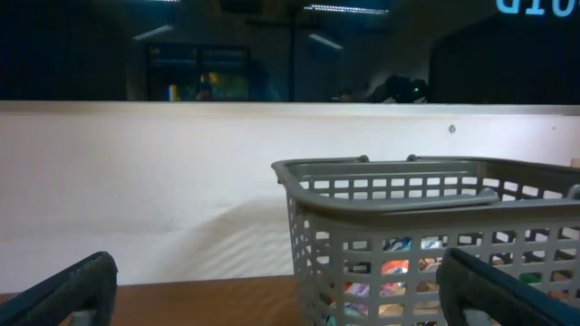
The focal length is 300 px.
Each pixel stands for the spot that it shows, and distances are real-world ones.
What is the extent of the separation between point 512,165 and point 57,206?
34.10 inches

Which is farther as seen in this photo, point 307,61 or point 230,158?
point 307,61

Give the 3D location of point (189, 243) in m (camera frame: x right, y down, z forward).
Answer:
(-0.217, 0.171, 0.632)

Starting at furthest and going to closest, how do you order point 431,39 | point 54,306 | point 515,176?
1. point 431,39
2. point 515,176
3. point 54,306

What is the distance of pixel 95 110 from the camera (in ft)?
1.93

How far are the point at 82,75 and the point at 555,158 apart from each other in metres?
1.12

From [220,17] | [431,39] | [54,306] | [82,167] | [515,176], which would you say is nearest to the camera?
[54,306]

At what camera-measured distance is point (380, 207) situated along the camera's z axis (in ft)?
0.76

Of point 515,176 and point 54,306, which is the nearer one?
point 54,306

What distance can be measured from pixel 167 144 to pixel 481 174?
62.0 cm

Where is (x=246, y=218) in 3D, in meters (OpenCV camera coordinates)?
(-0.097, 0.120, 0.642)

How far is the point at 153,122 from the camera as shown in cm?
59.4

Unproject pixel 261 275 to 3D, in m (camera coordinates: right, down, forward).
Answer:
(-0.066, 0.253, 0.662)

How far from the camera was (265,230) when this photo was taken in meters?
0.65

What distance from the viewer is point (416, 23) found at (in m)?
0.69

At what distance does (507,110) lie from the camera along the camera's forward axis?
710 millimetres

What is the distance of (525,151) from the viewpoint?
715mm

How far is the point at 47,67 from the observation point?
1.944ft

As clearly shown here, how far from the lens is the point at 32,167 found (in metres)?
0.57

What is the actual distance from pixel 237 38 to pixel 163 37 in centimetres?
15.5

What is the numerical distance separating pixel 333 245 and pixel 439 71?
0.63 metres

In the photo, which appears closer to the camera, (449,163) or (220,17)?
(449,163)

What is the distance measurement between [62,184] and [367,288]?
24.14 inches
